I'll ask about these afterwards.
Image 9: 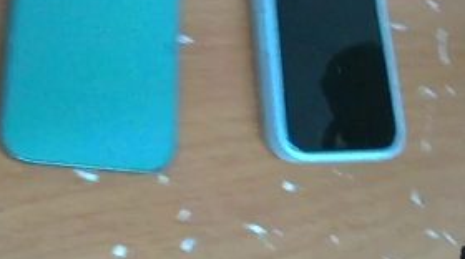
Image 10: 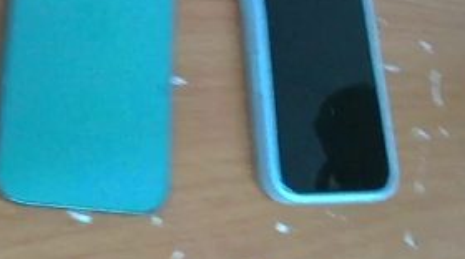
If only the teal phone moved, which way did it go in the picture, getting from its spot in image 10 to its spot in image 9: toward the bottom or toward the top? Toward the top.
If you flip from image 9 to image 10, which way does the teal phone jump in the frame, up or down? Down.
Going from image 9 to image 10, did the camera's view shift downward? No.
